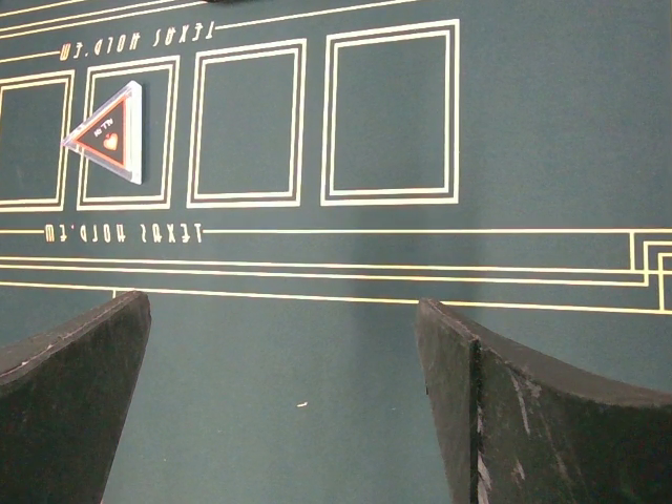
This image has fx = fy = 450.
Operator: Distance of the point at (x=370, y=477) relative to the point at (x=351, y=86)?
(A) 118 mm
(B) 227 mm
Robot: B
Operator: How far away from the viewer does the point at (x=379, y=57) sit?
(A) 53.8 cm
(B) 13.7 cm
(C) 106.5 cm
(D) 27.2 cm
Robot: D
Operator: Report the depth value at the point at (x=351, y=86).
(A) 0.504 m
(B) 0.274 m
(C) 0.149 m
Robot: B
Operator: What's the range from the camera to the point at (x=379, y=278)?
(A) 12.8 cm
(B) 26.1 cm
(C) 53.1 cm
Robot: B
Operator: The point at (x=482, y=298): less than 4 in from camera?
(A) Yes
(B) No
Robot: B
